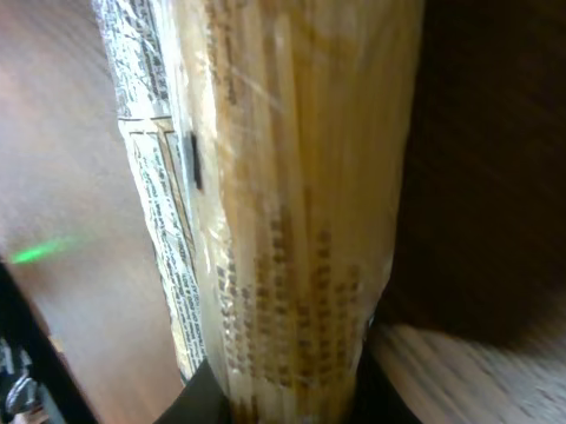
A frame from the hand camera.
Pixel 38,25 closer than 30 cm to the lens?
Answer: yes
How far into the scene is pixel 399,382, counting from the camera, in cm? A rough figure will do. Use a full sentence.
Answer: The photo places pixel 399,382 at a depth of 10 cm.
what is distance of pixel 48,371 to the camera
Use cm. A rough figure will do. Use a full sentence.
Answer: The depth at pixel 48,371 is 36 cm.
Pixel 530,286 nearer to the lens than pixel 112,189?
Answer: yes
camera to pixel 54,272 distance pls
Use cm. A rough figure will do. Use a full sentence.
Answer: Pixel 54,272 sits 29 cm from the camera.
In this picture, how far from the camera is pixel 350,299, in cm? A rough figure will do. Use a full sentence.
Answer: From where the picture was taken, pixel 350,299 is about 6 cm away.
